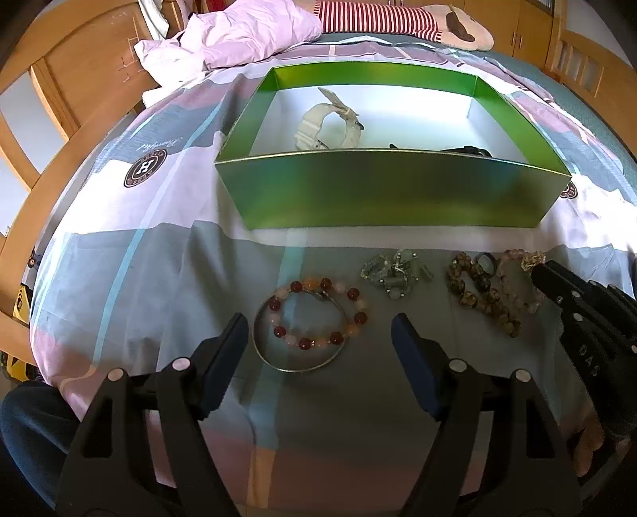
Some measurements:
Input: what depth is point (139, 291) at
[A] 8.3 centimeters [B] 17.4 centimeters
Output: B
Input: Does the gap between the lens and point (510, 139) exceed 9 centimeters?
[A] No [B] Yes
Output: B
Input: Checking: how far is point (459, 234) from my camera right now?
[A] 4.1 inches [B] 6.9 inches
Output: B
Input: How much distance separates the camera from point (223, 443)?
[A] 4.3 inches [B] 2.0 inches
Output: A
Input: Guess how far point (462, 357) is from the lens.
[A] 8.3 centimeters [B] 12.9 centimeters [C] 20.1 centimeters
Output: B
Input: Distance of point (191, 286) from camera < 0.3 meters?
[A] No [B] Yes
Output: B
